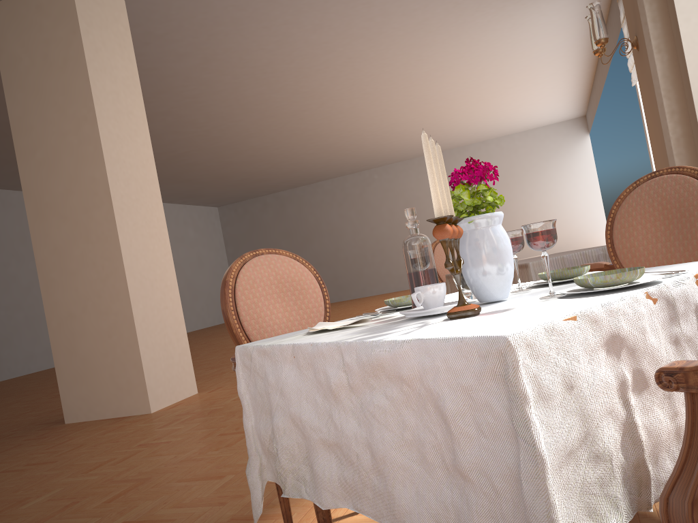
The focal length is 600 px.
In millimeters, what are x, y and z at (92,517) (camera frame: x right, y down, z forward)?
(-1060, 1029, 2496)

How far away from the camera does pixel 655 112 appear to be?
387cm

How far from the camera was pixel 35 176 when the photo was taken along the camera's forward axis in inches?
200

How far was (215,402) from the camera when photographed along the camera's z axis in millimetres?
4780

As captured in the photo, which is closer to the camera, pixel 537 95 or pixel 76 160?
pixel 76 160

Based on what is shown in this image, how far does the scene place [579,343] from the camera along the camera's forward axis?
0.82 meters

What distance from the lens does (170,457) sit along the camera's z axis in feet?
10.7

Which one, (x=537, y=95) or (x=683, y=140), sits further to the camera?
(x=537, y=95)

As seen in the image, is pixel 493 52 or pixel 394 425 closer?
pixel 394 425

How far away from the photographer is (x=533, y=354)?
0.76m

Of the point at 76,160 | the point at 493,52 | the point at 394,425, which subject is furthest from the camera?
the point at 493,52

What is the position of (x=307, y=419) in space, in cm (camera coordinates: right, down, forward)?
(-8, 28, 114)

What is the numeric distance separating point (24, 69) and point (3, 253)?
357 inches

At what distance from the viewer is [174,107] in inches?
386

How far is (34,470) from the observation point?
356cm

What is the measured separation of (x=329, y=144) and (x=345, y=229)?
17.7 ft

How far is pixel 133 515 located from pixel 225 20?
6.12 metres

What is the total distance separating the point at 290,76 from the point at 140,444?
698 cm

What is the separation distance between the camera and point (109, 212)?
15.9 feet

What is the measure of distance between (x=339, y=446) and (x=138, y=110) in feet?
16.4

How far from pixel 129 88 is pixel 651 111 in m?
4.18

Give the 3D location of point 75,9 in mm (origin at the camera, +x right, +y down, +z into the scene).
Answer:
(-2198, -2087, 4854)

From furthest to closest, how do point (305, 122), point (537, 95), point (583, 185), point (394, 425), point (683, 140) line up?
point (583, 185) → point (537, 95) → point (305, 122) → point (683, 140) → point (394, 425)
